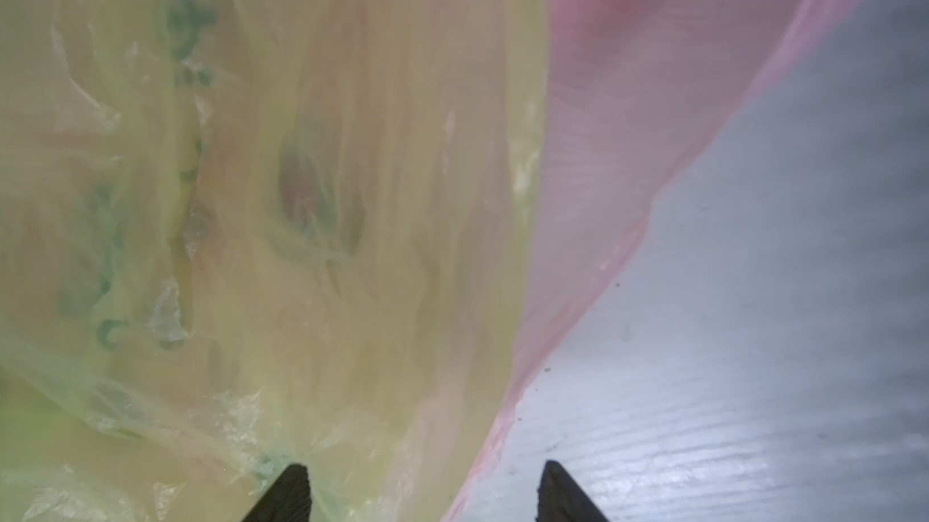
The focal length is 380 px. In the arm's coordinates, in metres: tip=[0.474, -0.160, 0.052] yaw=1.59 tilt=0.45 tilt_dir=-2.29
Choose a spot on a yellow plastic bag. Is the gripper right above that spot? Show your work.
Yellow plastic bag: pixel (214, 136)
Spot straight below the gripper: (462, 404)
Offset right in the image ≈ -0.077 m
Offset up in the image ≈ 0.084 m
Image right, in the arm's axes = (cos(yaw), sin(yaw)) = (cos(1.59), sin(1.59)) = (-0.019, 1.000)
Image up, in the arm's axes = (-sin(yaw), cos(yaw)) = (-1.000, -0.019)
Move = offset right * image right + offset up * image up = -0.077 * (-0.019, 1.000) + 0.084 * (-1.000, -0.019) = (-0.083, -0.079) m
Goal = tip + move = (0.474, -0.160) + (-0.083, -0.079) = (0.391, -0.239) m
Length of the move = sqrt((-0.083)^2 + (-0.079)^2) = 0.115 m
Lined up (within 0.02 m)? 0.115 >= 0.02, so no
